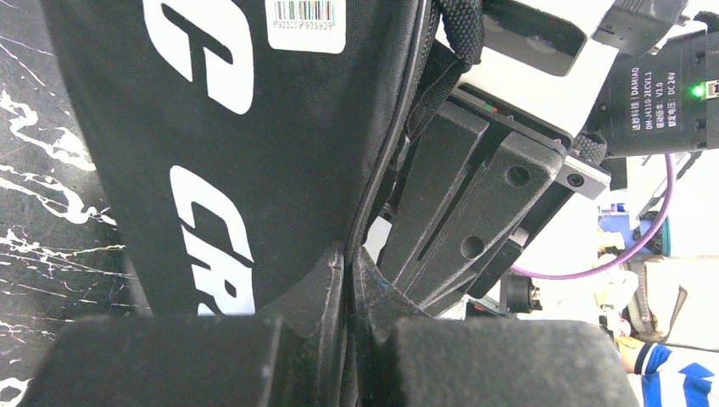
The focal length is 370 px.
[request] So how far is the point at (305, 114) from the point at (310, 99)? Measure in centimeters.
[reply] 0.6 centimetres.
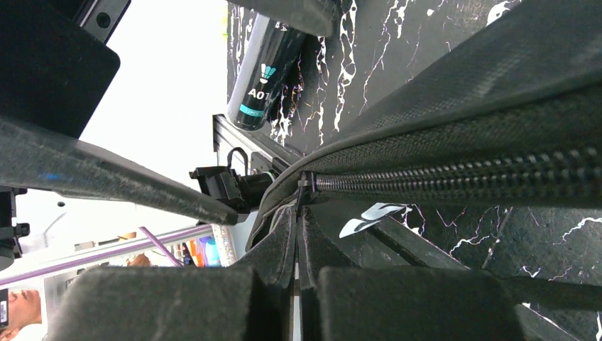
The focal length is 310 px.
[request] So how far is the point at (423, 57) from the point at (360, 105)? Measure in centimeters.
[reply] 8.7 centimetres.
